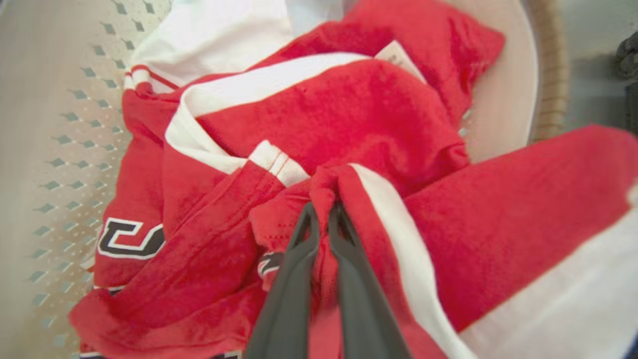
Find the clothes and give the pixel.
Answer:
[349,114]

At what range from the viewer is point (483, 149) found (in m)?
0.133

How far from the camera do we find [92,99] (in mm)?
130

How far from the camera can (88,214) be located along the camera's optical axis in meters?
0.145

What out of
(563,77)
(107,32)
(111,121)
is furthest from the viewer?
(111,121)

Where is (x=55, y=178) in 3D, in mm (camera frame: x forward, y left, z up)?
(122, 142, 7)

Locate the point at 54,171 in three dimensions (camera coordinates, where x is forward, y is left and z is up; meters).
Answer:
(0.120, 0.141, 0.011)

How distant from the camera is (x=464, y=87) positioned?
0.124m

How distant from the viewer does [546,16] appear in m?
0.099

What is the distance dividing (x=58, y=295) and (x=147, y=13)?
0.573ft

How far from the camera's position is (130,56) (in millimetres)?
139

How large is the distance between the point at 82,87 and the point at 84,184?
5.6cm

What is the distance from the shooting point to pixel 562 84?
9.9 cm

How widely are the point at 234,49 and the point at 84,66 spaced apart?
7.9cm

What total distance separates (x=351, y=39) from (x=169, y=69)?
0.359 ft

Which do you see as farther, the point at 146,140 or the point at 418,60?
the point at 146,140

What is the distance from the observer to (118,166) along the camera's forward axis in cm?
15.9

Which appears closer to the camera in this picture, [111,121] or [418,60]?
[418,60]
